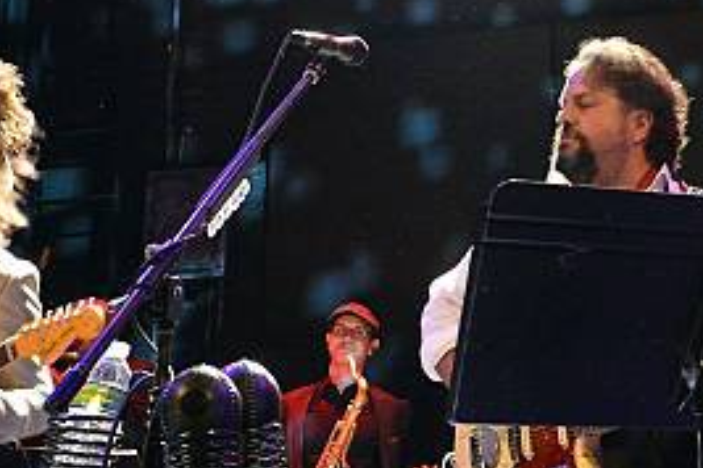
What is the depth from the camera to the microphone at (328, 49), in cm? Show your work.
Opposite edges: (289, 41), (369, 49)
True size across the view ≈ 21.3 cm
Size in the image = √((369 − 289)² + (49 − 41)²) = 80 px
Focal length ≈ 1510 px
Distance = focal length × true size / size in the image = 1510 × 21.3 / 80 = 402.0 cm
